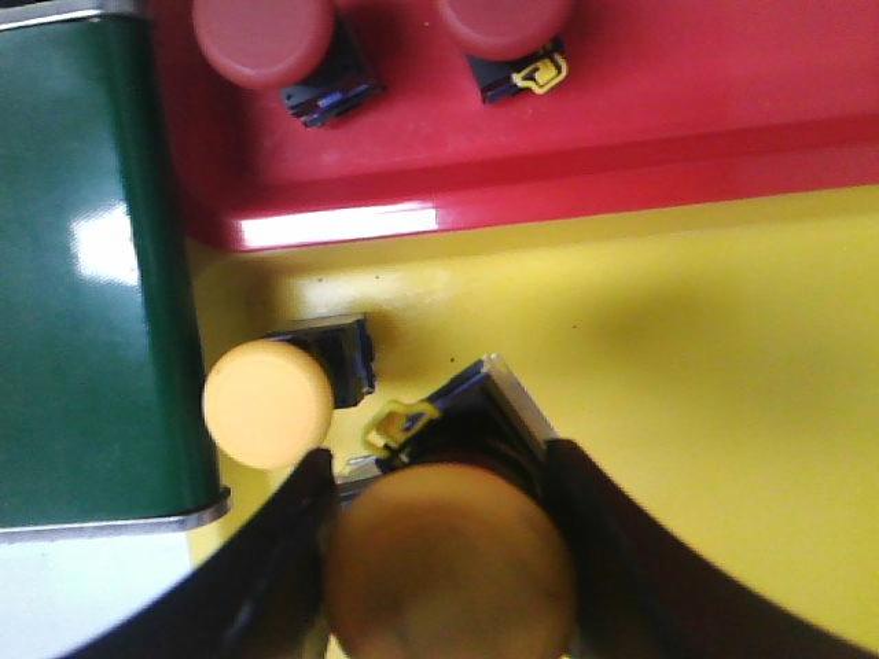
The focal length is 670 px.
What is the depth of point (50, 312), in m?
0.205
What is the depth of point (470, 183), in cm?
23.1
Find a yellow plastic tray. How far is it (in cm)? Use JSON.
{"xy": [697, 342], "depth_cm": 25.8}
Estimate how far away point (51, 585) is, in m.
0.304
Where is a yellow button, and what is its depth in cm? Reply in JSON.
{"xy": [267, 401], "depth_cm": 19.5}
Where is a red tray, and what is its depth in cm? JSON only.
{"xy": [691, 102], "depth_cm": 24.3}
